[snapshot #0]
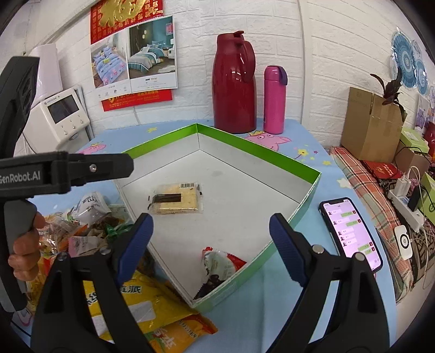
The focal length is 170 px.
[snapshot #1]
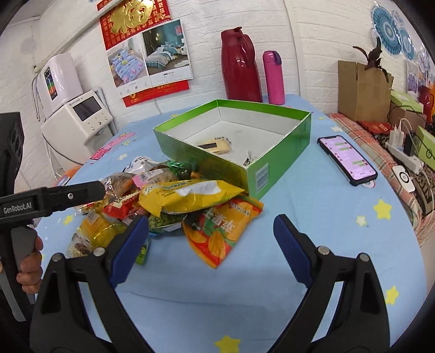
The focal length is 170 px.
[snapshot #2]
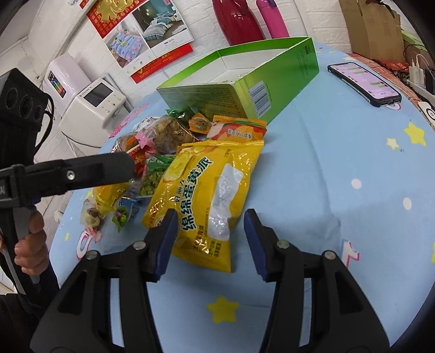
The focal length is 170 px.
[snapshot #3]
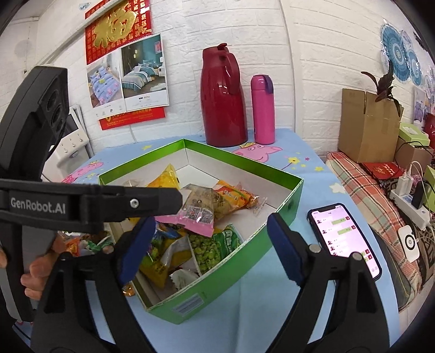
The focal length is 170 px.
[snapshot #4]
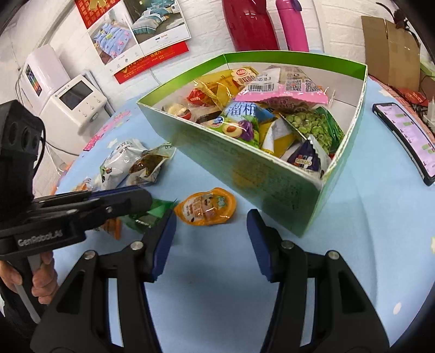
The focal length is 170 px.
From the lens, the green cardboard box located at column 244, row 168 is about 9.6cm away.
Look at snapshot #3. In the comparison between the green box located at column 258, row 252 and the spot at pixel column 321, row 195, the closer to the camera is the green box located at column 258, row 252.
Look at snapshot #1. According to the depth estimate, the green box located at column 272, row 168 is 21.2cm from the camera.
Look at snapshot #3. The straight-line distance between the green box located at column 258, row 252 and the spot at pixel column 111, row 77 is 73.1cm.
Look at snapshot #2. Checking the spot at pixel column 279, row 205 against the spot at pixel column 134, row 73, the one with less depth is the spot at pixel column 279, row 205.
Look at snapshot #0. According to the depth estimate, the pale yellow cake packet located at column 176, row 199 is 24.4cm from the camera.
